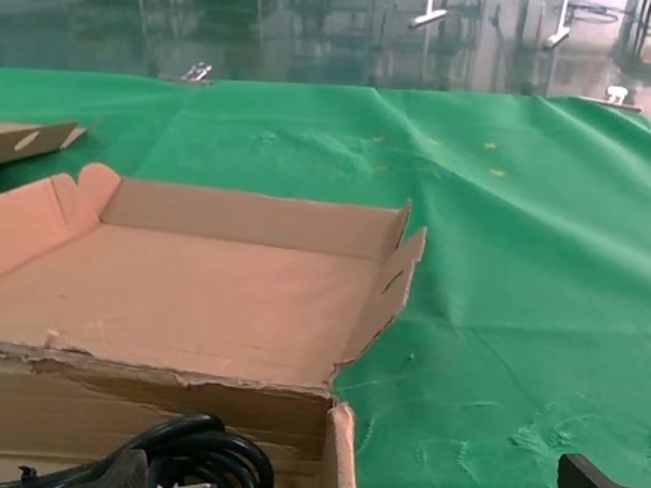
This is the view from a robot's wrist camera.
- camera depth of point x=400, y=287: 30 centimetres.
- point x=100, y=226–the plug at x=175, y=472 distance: 26 centimetres.
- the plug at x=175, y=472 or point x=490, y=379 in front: The plug at x=175, y=472.
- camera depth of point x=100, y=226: 45 centimetres.
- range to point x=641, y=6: 386 centimetres.
